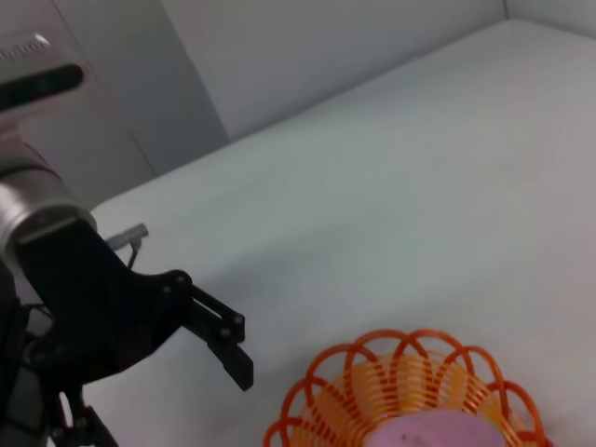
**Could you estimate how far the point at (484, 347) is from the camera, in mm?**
It's roughly 343 mm from the lens.

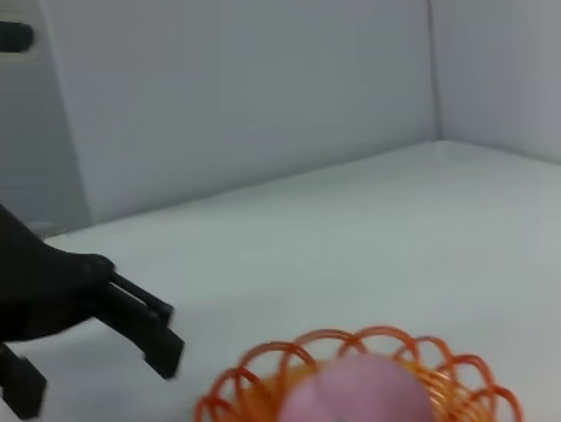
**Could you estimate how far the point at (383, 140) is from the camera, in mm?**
It's roughly 1019 mm from the lens.

